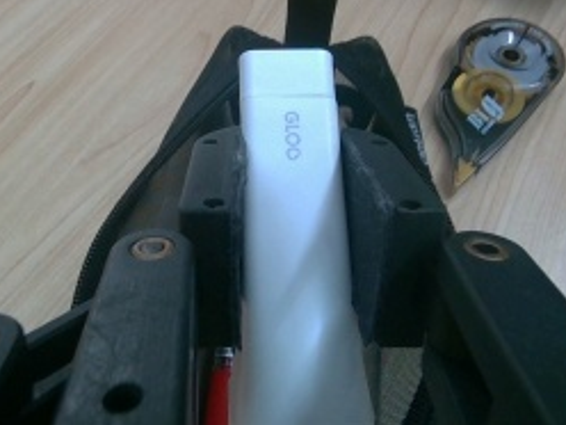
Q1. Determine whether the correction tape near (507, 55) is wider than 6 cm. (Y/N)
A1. N.

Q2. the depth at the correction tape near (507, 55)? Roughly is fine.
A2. 23 cm from the camera.

